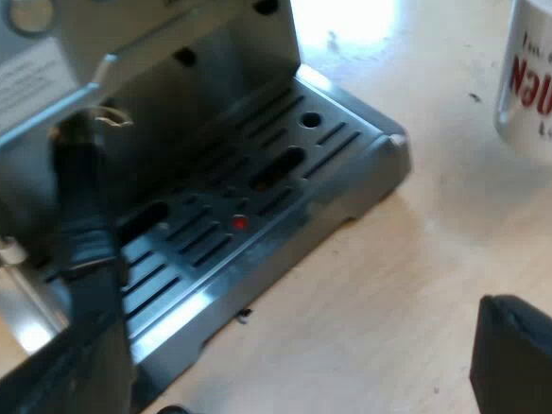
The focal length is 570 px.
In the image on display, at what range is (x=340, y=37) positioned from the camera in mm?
630

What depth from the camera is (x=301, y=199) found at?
42.4 cm

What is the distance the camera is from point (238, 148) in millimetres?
459

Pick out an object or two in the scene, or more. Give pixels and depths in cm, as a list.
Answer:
- pale wooden table (377, 307): 42.9 cm
- espresso machine (160, 80): 41.4 cm

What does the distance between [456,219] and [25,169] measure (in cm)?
32.7

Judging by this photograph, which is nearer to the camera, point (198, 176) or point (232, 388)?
point (232, 388)

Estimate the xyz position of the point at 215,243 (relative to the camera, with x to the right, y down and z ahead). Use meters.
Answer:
(-0.043, 0.026, 0.406)

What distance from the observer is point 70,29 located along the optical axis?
221 millimetres

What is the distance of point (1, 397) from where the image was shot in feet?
0.270

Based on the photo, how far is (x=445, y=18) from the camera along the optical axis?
63.8 centimetres

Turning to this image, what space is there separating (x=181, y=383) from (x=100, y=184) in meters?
0.196

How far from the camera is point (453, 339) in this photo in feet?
1.345

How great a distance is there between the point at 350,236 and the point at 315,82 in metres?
0.141

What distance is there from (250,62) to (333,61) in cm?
16.2

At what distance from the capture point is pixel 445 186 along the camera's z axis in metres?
0.495

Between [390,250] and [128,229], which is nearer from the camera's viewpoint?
[128,229]

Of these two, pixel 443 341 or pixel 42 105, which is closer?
pixel 42 105

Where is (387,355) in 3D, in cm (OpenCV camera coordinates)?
(7.9, 10.6, 40.6)
